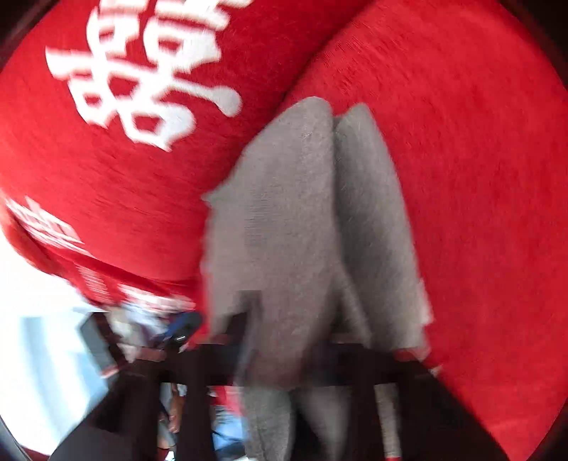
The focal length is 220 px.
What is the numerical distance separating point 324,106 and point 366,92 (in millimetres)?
42

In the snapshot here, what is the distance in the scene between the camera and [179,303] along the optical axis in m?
0.717

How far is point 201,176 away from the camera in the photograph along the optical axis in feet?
0.753

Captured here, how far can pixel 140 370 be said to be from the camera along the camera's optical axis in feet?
0.186

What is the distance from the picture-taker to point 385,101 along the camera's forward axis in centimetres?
10.3

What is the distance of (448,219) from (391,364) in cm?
7.0

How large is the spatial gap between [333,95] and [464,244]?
0.460 feet

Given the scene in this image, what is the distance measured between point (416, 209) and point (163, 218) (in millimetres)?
292

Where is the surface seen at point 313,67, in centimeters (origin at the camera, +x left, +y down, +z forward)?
(-3.2, -16.1, 15.3)

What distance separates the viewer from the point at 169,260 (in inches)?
15.71

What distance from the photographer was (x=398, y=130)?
0.099 metres

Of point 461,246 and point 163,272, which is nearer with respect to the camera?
point 461,246

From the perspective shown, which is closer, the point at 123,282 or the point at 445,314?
the point at 445,314

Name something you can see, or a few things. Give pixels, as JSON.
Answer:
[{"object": "garment", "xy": [302, 220]}]

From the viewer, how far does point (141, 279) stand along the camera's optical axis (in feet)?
1.848

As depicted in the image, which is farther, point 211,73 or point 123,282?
point 123,282

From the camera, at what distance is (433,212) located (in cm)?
8.7

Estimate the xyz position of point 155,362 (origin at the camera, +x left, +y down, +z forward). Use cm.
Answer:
(4.5, 4.4, 6.2)
